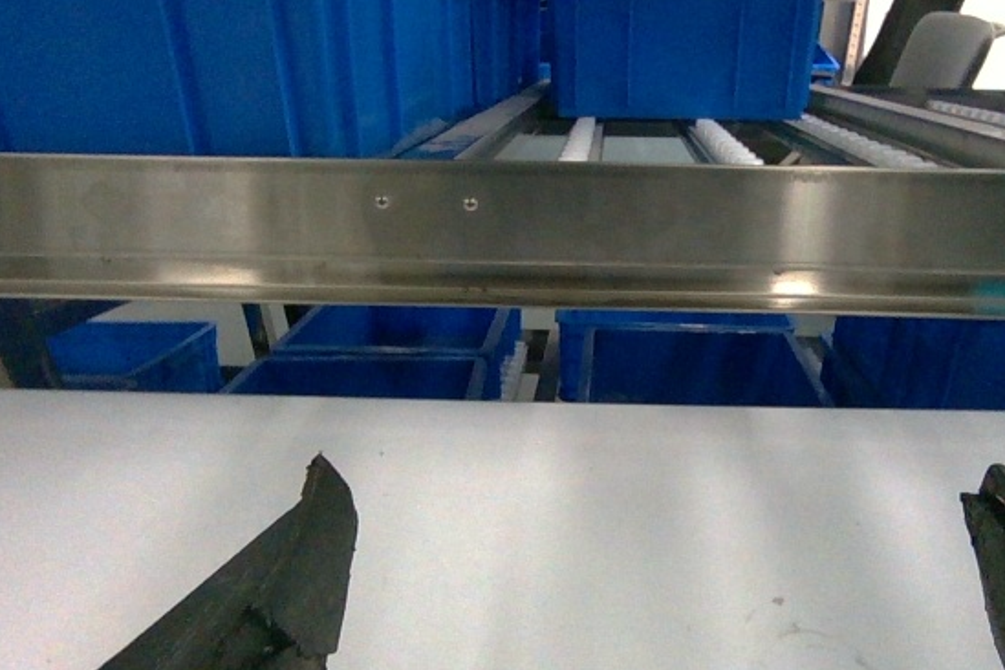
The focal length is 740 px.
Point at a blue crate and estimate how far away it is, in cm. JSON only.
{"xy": [626, 32], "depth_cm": 87.8}
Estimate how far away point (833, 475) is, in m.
0.497
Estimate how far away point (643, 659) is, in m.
0.368
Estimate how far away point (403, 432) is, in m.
0.524
